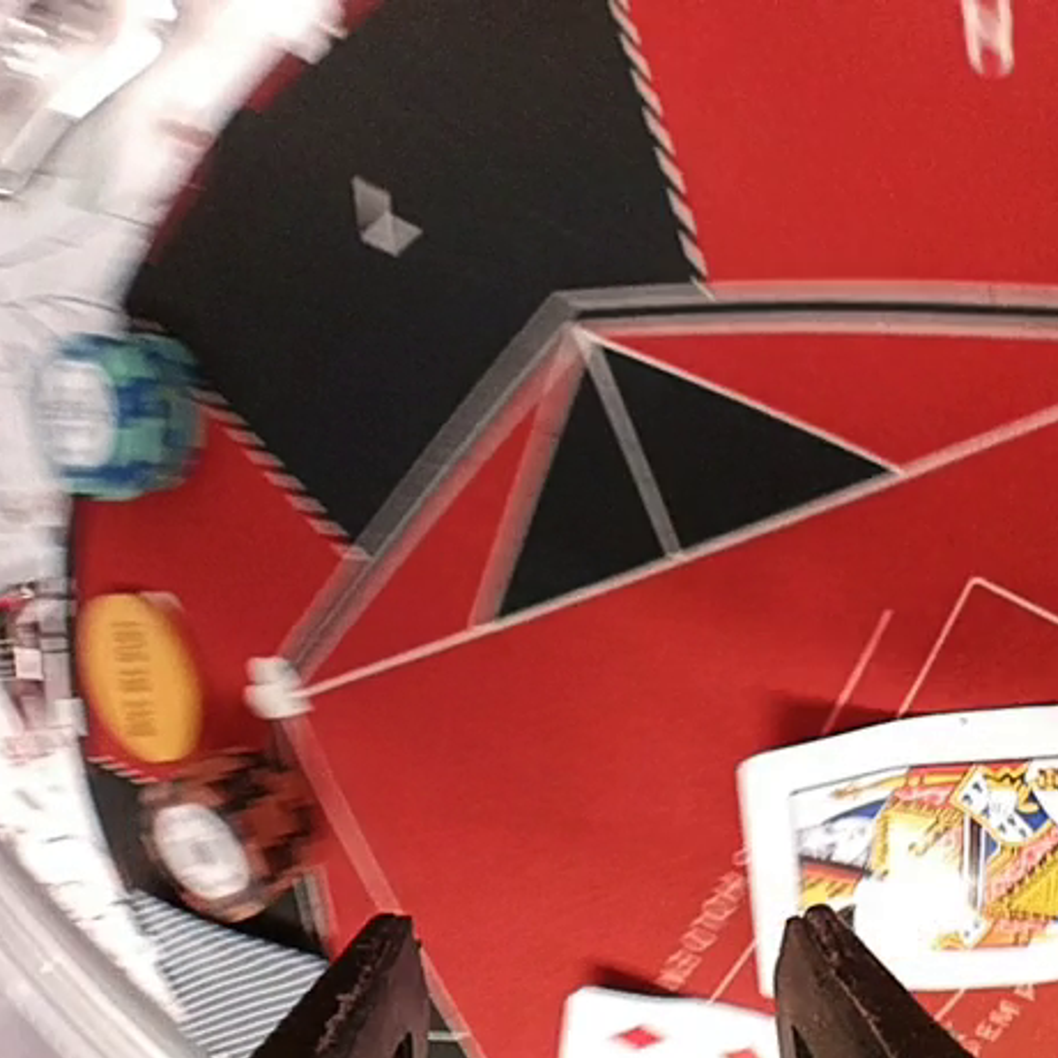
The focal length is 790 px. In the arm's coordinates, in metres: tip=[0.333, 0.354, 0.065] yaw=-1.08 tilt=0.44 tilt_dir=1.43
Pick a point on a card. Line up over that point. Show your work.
Card: pixel (997, 845)
Going straight down, the gripper lands at: (698, 774)
Gap right in the picture ≈ 0.058 m
Gap up in the picture ≈ -0.010 m
Picture right, in the arm's axes = (cos(yaw), sin(yaw)) = (cos(-1.08), sin(-1.08)) = (0.471, -0.882)
Picture up, in the arm's axes = (-sin(yaw), cos(yaw)) = (0.882, 0.471)
Move = gap right × picture right + gap up × picture up = 0.058 × (0.471, -0.882) + (-0.010) × (0.882, 0.471) = (0.018, -0.056) m
Goal = tip + move = (0.333, 0.354) + (0.018, -0.056) = (0.351, 0.298) m
Distance to move = √(0.018² + (-0.056)²) = 0.059 m
Lined up to begin with (within 0.02 m)? 0.059 ≥ 0.02, so no
